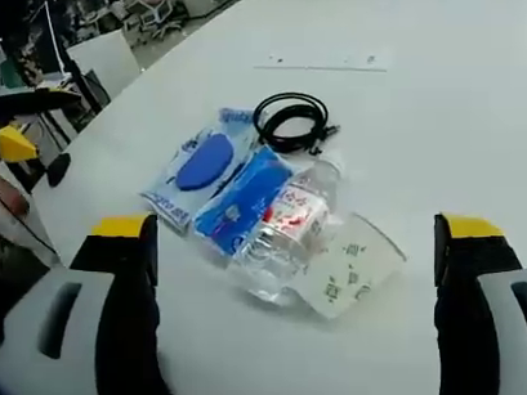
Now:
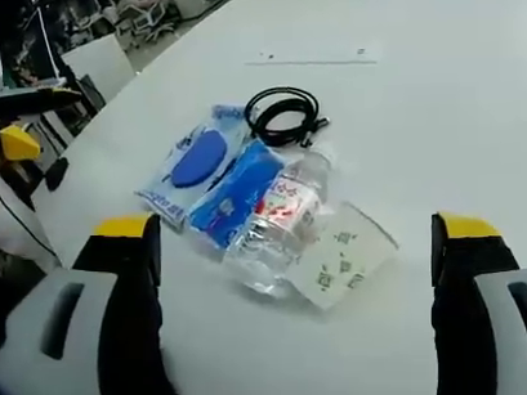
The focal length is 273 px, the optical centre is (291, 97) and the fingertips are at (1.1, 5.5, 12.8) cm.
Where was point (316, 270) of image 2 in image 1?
[323, 281]
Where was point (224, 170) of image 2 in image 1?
[231, 174]
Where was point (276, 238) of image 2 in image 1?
[283, 247]
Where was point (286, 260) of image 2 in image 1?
[293, 269]
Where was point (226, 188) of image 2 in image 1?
[233, 194]
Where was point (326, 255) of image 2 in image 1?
[334, 266]
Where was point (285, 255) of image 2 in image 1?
[292, 264]
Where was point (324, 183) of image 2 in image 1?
[332, 192]
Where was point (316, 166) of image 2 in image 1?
[325, 176]
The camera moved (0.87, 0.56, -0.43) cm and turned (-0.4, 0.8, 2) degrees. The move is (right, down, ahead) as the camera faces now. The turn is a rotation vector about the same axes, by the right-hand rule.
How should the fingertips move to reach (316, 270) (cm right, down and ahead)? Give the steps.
Same point in image 1: (323, 281)
Lens distortion: too large to triangulate
Depth by eye ~ 18.9 cm
Right of the camera ~ 2.1 cm
Down from the camera ~ 14.1 cm
Offset = (right, down, depth) - fingertips = (2.1, 14.1, 18.9) - (1.1, 5.5, 12.8) = (1.0, 8.6, 6.1) cm
If I closed now, would that point be between the fingertips? no
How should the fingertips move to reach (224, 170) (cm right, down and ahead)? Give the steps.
Same point in image 1: (231, 174)
Lens distortion: small
Without the rotation = (231, 174) rotated by (0.4, -0.8, -2) degrees = (230, 174)
Disparity in x = 230 - 224 = 6 px, too small to triangulate
Depth by eye ~ 36.4 cm
Right of the camera ~ -9.2 cm
Down from the camera ~ 10.2 cm
Offset = (right, down, depth) - fingertips = (-9.2, 10.2, 36.4) - (1.1, 5.5, 12.8) = (-10.3, 4.7, 23.6) cm
If I closed now, would that point be between the fingertips? no
